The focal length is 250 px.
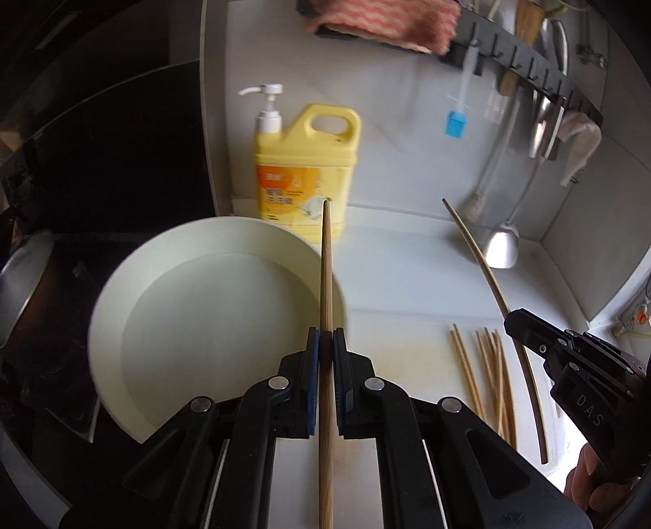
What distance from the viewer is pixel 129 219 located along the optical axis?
13.96 inches

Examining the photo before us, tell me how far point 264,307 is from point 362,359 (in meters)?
0.22

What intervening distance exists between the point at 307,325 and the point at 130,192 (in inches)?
14.61

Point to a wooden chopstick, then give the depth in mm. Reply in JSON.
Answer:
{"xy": [326, 269], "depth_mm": 154}

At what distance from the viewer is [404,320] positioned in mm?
314

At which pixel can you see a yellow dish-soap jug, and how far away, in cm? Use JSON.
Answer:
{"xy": [303, 171], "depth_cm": 30.7}

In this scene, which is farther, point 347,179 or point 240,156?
point 240,156

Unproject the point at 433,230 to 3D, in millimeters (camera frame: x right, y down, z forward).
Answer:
(217, -83, 466)

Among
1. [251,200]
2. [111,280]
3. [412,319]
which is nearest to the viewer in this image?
[111,280]

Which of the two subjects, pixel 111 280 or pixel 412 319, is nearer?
pixel 111 280

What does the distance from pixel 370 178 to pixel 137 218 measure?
43.1cm

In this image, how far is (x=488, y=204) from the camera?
41.5cm

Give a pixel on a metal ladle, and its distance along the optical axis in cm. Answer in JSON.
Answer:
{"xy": [505, 244], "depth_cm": 39.4}

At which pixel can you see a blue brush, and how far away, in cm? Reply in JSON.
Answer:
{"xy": [457, 122], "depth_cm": 26.5}

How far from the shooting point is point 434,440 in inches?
2.44

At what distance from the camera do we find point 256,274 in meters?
0.33

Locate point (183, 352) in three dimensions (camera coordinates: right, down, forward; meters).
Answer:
(-0.158, 0.090, 0.236)

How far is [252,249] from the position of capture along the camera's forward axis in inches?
13.37

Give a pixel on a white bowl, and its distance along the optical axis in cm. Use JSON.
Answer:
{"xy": [122, 309], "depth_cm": 23.9}

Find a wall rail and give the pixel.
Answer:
(529, 69)

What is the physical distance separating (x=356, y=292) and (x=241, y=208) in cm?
26.4

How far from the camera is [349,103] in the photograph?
0.31 metres

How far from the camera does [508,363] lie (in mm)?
272
